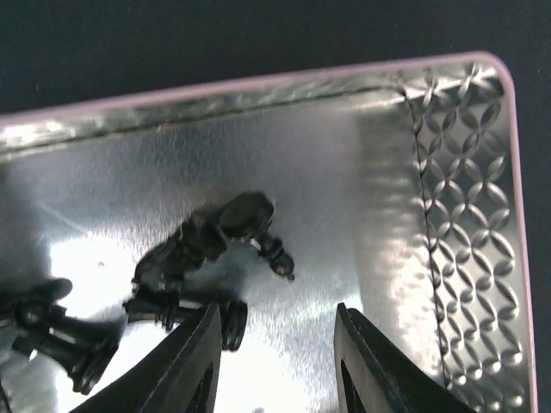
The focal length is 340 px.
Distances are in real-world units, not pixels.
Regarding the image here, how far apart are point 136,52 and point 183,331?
9.5 cm

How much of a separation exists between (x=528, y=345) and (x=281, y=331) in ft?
0.291

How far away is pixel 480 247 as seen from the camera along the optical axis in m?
0.125

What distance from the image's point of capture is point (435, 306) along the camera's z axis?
0.520 ft

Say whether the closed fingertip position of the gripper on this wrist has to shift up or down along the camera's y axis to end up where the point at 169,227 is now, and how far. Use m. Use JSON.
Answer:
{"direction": "up", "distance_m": 0.026}

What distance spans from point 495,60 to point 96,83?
124mm

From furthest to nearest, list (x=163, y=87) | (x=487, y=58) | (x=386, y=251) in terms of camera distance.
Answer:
(x=386, y=251)
(x=163, y=87)
(x=487, y=58)

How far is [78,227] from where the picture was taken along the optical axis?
11.5 centimetres

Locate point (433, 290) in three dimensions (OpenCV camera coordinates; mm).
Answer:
(73, 38, 157)

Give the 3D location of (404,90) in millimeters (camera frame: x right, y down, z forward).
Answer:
(52, -48, 137)

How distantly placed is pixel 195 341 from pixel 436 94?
0.118 metres

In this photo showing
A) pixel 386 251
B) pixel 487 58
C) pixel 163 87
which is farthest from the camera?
pixel 386 251

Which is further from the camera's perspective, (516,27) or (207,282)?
(516,27)

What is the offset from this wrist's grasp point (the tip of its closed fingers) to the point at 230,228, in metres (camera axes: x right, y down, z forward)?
(-0.016, -0.027, 0.016)

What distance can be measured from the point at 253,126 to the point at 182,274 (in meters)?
0.059

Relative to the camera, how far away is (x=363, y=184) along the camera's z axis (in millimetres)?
142

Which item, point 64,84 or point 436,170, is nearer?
point 64,84

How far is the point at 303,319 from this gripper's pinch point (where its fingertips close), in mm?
50

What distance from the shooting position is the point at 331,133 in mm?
135

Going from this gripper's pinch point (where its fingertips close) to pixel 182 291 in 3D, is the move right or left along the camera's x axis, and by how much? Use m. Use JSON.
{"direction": "left", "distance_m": 0.036}

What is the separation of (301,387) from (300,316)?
1.27 inches

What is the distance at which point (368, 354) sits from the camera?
6.5 cm

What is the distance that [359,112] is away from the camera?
135 millimetres

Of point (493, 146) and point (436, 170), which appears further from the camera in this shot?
point (436, 170)

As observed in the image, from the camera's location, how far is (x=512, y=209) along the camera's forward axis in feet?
0.358

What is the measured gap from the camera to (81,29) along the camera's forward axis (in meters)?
0.110

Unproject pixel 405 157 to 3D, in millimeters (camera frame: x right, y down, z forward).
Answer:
(55, -22, 145)
